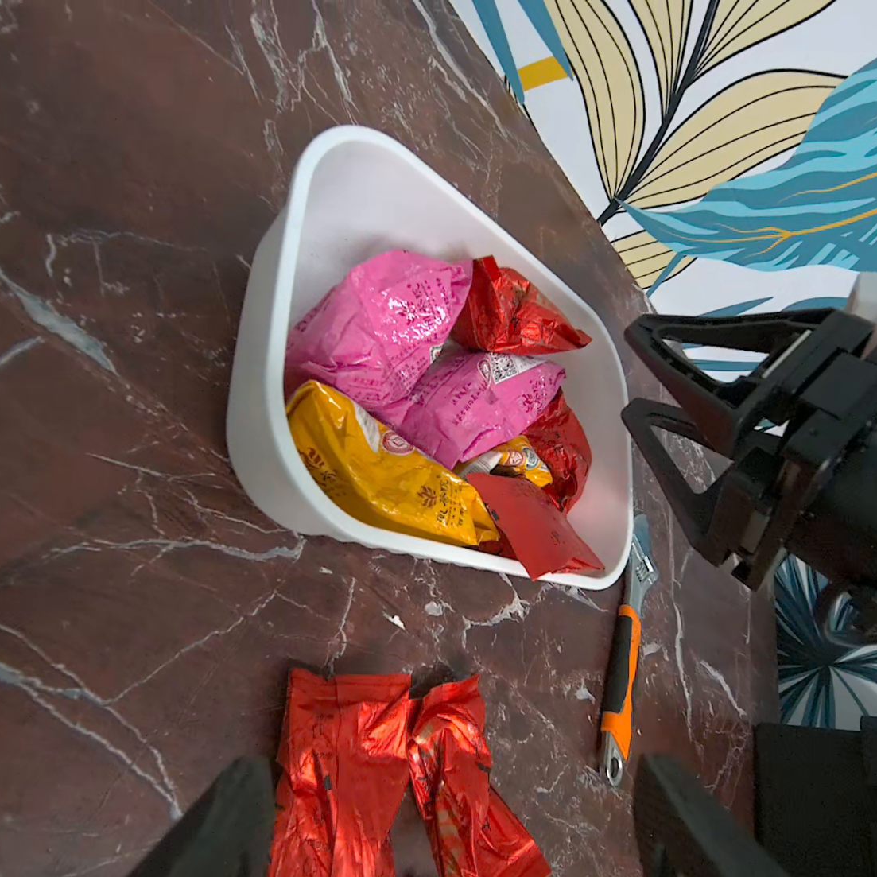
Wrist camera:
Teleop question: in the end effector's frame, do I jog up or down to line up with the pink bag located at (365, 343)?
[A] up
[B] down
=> A
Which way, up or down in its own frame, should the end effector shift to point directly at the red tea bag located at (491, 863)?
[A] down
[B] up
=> A
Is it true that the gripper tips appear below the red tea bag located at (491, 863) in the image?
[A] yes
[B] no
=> B
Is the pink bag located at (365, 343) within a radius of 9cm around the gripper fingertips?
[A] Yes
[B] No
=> B
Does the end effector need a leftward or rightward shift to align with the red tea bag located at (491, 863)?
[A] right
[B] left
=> A
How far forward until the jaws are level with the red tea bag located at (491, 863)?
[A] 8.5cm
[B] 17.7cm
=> A
